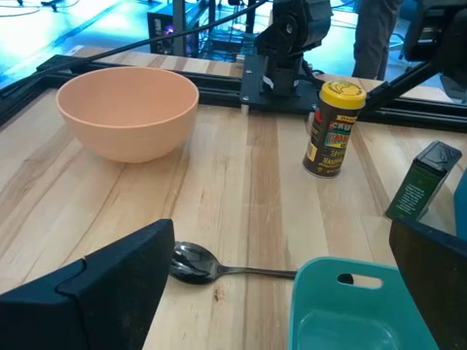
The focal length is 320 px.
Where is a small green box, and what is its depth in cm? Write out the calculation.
Pixel: (423, 182)
Edges: (407, 173), (437, 192)
Size in pixels = √((437 − 407)² + (192 − 173)²) = 36 px
Actual size ≈ 3.3 cm
Depth = focal length × actual size ÷ size in pixels = 320 × 3.3 ÷ 36 = 29.3 cm
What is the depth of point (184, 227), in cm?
30.8
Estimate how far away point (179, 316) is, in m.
0.242
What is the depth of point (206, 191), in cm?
35.2
